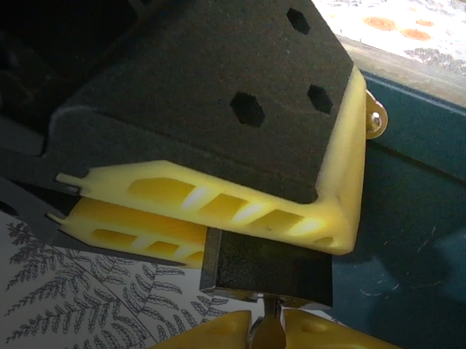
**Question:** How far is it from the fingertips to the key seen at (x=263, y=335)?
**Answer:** 17mm.

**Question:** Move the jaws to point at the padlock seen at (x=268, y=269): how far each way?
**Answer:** Right: 0mm, up: 25mm.

